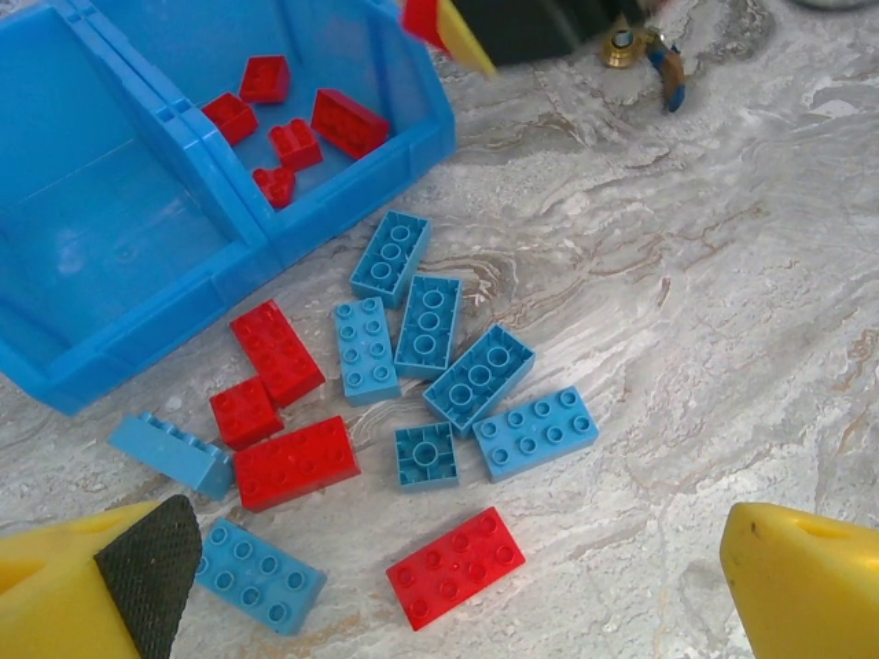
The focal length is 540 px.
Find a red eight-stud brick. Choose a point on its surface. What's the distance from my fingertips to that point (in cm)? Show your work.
Where the fingertips would meet: at (453, 532), depth: about 9.3 cm
Red eight-stud brick: at (453, 566), depth: about 26.6 cm
Forward = object depth - fingertip depth = 26.6 - 9.3 = 17.3 cm
Right of the fingertips: about 0.3 cm
Down from the fingertips: about 8.2 cm
Straight-line distance = sqrt(forward^2 + right^2 + down^2) = sqrt(17.3^2 + 0.3^2 + 8.2^2) = 19.1 cm
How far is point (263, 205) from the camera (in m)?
0.319
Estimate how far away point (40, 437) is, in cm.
33.2
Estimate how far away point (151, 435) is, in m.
0.295
